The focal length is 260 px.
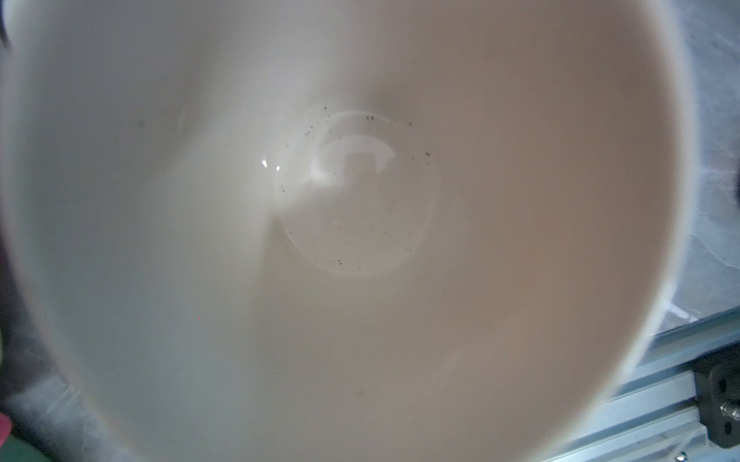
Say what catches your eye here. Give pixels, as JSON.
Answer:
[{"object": "sixth cup", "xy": [361, 280]}]

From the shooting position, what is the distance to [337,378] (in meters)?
0.062

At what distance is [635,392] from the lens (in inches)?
8.62

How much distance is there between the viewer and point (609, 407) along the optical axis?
0.712ft

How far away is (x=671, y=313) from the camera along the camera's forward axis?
0.695ft

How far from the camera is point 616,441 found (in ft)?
0.719

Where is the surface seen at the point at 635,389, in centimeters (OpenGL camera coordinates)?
(20.9, -11.7, -21.9)

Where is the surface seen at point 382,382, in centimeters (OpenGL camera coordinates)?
(0.3, -3.3, -6.3)

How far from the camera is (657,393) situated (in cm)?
22.0

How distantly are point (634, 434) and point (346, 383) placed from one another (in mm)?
293

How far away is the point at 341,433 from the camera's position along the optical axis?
64 mm

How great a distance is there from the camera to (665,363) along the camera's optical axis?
21.9 centimetres
